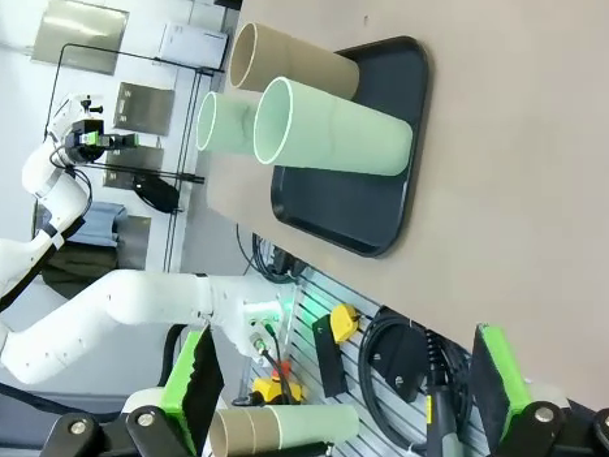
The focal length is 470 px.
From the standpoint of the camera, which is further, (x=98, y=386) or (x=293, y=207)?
(x=98, y=386)

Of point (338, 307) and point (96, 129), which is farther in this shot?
point (96, 129)

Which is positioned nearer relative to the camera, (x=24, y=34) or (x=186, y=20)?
(x=24, y=34)

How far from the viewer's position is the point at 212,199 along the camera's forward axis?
43.60 inches

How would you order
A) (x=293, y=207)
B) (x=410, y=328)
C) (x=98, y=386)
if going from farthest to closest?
(x=98, y=386) > (x=293, y=207) > (x=410, y=328)

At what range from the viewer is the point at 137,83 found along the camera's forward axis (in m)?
3.891

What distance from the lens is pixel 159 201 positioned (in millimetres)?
4045

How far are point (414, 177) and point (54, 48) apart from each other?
4.067 m

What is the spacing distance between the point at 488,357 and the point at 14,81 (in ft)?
14.366

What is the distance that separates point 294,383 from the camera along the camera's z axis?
0.972m

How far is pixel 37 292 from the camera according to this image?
12.736 ft

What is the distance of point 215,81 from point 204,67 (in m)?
0.186

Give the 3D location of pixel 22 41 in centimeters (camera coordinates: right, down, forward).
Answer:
(-247.5, -157.6, 336.0)

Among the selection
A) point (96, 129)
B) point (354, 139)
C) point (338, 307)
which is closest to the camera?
point (354, 139)

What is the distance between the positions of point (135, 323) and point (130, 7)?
3739 millimetres

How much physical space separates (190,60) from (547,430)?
4286 mm

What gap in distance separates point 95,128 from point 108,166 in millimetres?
3294

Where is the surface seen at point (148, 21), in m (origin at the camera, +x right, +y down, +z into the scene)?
(-1.418, -1.824, 3.791)

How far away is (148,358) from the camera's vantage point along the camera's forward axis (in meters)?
4.466

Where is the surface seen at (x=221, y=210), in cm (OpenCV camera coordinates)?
(-18.4, -4.0, 103.8)

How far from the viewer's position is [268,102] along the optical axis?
0.476 meters

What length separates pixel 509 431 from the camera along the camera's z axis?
0.089m

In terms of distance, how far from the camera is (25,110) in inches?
138.62
